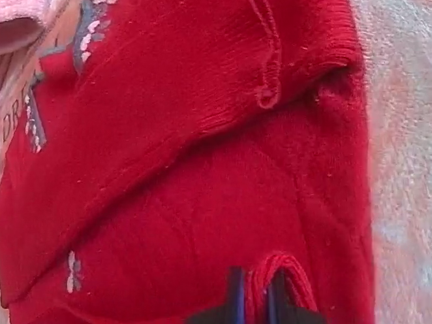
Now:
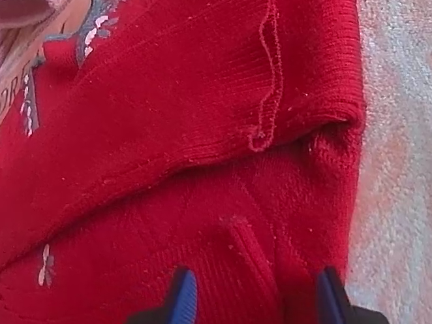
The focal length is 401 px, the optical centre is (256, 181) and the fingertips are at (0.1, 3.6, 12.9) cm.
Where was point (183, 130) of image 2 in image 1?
[192, 105]
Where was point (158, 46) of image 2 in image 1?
[155, 35]
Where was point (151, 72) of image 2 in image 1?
[151, 60]
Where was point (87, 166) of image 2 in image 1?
[101, 162]
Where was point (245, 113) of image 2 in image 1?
[250, 77]
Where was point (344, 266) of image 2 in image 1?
[368, 204]
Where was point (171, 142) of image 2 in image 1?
[182, 119]
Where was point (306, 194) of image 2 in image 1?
[320, 142]
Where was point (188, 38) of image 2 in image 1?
[183, 21]
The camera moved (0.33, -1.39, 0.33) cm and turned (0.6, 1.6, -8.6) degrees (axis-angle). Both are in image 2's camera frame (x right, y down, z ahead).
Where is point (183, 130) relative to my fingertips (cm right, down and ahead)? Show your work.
Same point in image 1: (192, 105)
Lens distortion: small
With the camera's turn undone = (192, 105) rotated by (-0.6, -1.6, 8.6) degrees = (192, 99)
Disparity in y = 99 - 130 = -31 px
Pixels from centre = 99 - 181 = -82 px
Depth = (focal length * move down - pixels from centre * move ahead) / disparity = (401 * (-1.39) - (-82) * 0.33) / (-31) = (-557.39 - (-27.06)) / (-31) = -530.33 / (-31) = 17.1 cm
Right of the camera = (x - centre x) * depth / focal length = (183 - 256) * 17.1 / 401 = -3.1 cm
Down from the camera = (y - centre y) * depth / focal length = (130 - 181) * 17.1 / 401 = -2.2 cm
From the fingertips = (right, down, depth) - fingertips = (-3.1, -2.2, 17.1) - (0.1, 3.6, 12.9) = (-3.2, -5.8, 4.2) cm
Would the fingertips close on that exact spot? no
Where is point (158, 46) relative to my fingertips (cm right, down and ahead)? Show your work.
Same point in image 1: (155, 35)
Lens distortion: too large to triangulate
Depth: about 20.1 cm
Right of the camera: about -5.2 cm
Down from the camera: about -7.2 cm
From the fingertips = (right, down, depth) - fingertips = (-5.2, -7.2, 20.1) - (0.1, 3.6, 12.9) = (-5.3, -10.8, 7.2) cm
Would the fingertips close on that exact spot? no
